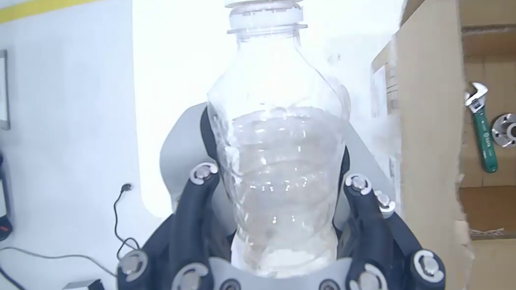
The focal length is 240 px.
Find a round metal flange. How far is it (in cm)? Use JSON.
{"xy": [508, 127], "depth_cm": 37.2}
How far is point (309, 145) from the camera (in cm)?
8.5
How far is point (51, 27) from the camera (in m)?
1.28
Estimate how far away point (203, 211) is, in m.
0.08
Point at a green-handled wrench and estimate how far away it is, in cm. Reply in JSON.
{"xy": [475, 102], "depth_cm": 38.2}
